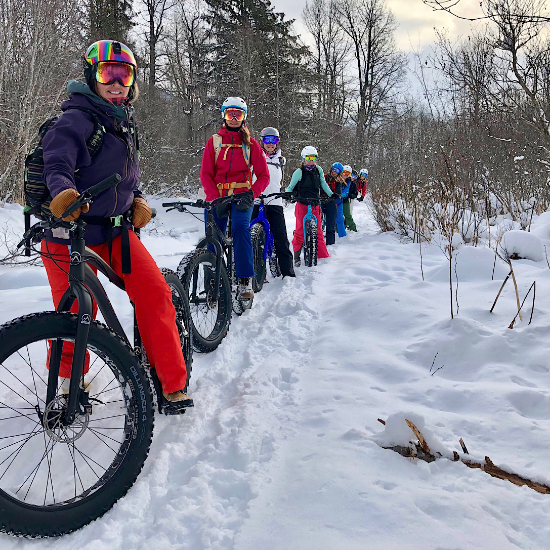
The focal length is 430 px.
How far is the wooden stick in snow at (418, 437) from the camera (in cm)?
180.3
